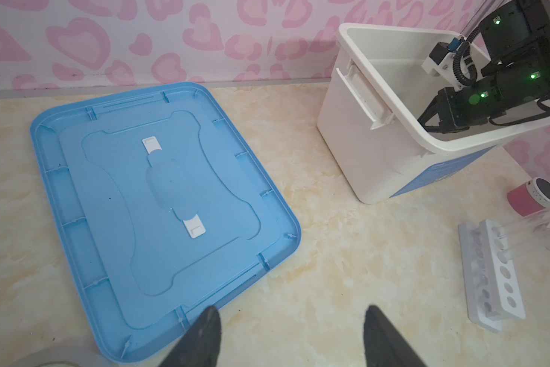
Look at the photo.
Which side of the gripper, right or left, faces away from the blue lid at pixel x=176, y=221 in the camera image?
right
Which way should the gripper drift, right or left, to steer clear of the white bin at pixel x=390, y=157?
left
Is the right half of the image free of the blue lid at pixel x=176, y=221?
yes
